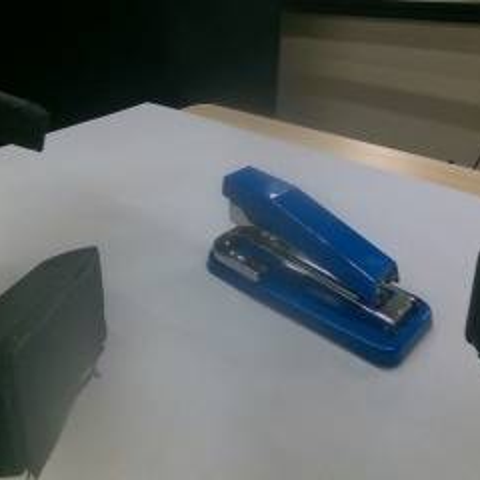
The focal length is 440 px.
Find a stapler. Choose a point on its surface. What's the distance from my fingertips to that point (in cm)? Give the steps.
Where the fingertips would meet: at (279, 264), depth ≈ 11.2 cm
Stapler: at (297, 261), depth ≈ 24.3 cm
Ahead = object depth − fingertip depth = 24.3 − 11.2 = 13.1 cm
Right of the fingertips ≈ 2.0 cm
Down from the fingertips ≈ 0.6 cm
Distance = √(ahead² + right² + down²) = √(13.1² + 2.0² + 0.6²) = 13.3 cm
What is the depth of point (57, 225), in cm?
33.4
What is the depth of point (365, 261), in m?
0.217
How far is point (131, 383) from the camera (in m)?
0.207
